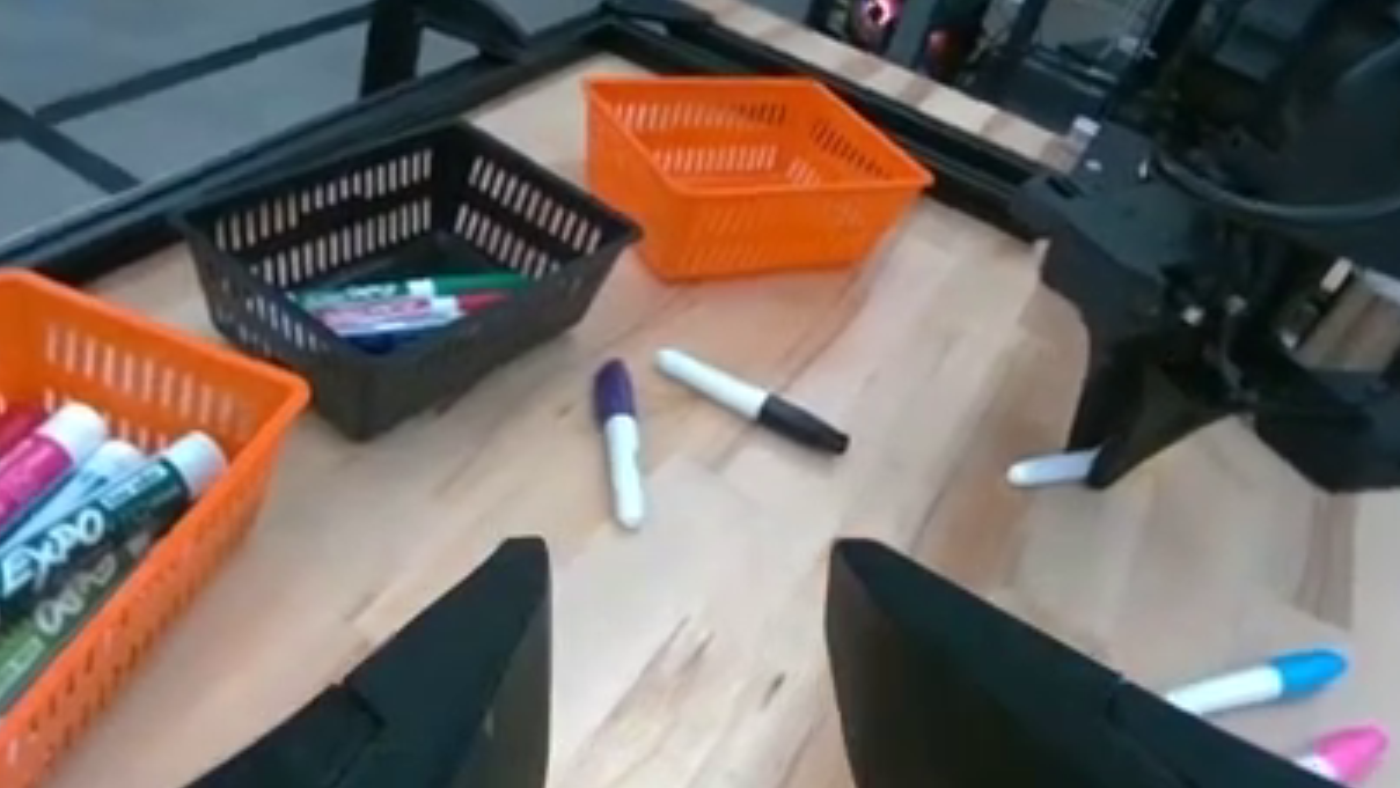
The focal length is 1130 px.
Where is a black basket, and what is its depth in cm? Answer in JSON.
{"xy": [432, 203], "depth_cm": 51.8}
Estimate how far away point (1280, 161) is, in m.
0.341
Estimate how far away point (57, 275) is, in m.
0.440
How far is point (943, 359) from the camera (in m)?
0.548
